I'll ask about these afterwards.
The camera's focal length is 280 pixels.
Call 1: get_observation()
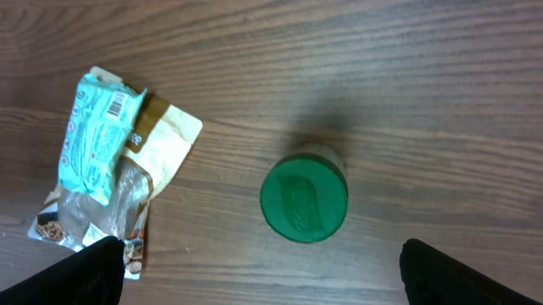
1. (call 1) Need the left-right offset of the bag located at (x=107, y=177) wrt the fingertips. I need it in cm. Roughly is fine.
For the bag located at (x=107, y=177): 17 cm to the left.
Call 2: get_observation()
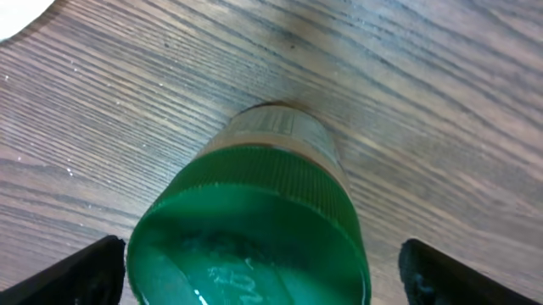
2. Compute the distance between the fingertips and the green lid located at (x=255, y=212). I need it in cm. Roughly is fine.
Looks like 4 cm.
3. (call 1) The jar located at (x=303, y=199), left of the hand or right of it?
Right, no doubt.
